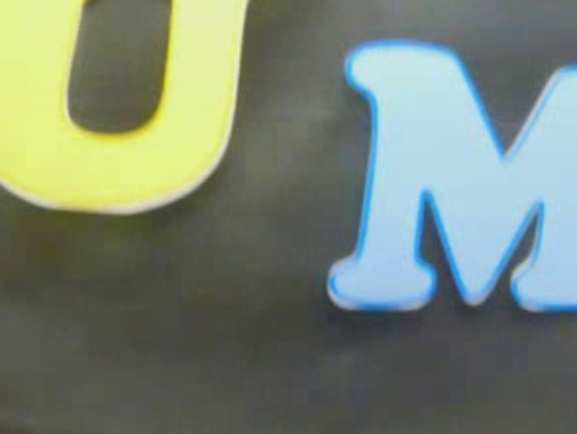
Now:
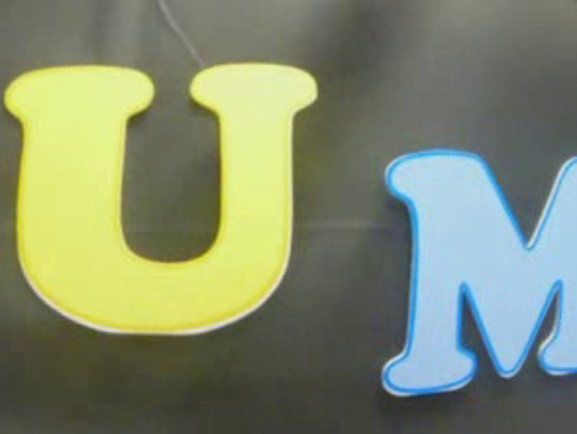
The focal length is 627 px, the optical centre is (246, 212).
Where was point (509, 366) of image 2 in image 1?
[475, 290]
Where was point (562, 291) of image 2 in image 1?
[543, 214]
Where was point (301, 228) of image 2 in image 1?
[248, 111]
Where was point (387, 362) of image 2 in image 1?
[335, 266]
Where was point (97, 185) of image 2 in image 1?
[48, 61]
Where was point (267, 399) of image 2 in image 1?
[197, 293]
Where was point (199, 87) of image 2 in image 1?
out of view
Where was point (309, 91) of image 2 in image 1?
out of view
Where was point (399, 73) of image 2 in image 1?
out of view
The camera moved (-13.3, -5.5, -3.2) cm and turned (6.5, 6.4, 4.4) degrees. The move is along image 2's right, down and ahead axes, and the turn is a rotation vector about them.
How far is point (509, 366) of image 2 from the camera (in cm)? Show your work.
Match in image 1: (475, 290)
Lens distortion: too large to triangulate
Estimated depth ≈ 67.4 cm
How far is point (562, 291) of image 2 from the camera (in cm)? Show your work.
Match in image 1: (543, 214)
Lens distortion: too large to triangulate
Estimated depth ≈ 69.3 cm
